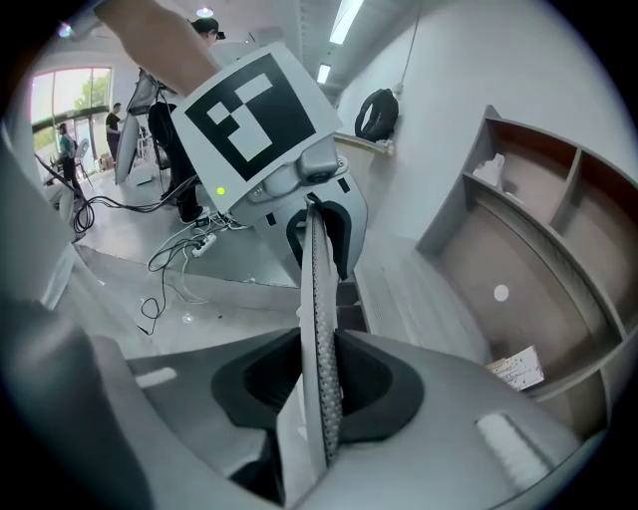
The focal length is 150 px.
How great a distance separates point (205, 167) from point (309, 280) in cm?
10.4

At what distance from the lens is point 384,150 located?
2.460 ft

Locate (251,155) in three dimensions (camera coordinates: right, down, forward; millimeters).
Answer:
(-38, -56, 71)

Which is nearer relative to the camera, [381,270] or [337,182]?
[337,182]

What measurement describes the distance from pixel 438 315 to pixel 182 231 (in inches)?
59.48

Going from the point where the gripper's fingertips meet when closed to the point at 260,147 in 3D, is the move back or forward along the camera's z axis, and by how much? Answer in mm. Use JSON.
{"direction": "back", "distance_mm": 36}

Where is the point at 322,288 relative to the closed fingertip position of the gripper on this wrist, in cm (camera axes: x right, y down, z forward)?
(1.0, -2.8, 1.0)

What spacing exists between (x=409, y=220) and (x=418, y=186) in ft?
0.639

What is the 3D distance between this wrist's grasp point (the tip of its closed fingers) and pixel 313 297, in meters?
0.023

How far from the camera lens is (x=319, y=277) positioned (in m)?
0.122

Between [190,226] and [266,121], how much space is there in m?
1.331

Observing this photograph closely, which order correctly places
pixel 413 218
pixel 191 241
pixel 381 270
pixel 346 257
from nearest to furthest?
pixel 346 257 → pixel 381 270 → pixel 413 218 → pixel 191 241

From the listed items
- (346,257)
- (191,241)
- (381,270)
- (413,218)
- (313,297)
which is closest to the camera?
(313,297)

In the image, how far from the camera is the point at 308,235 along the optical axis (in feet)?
0.455

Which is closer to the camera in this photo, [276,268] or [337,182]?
[337,182]

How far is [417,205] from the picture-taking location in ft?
2.302

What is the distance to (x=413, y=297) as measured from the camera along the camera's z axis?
0.359m

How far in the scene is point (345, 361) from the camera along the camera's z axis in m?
0.077

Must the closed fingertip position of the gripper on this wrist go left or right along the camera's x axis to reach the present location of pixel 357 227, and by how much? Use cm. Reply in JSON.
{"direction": "right", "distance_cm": 4.4}

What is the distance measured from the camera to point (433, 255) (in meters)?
0.553

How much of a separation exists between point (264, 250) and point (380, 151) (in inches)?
37.37

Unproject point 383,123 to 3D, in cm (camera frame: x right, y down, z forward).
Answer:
(47.2, -98.4, 84.6)

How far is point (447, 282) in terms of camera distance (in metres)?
0.443

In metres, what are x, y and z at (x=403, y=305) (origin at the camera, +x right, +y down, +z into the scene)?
(0.206, 0.121, 0.333)

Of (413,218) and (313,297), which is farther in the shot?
(413,218)

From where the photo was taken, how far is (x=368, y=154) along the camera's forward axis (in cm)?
74.5

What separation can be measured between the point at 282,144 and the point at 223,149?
0.033 meters
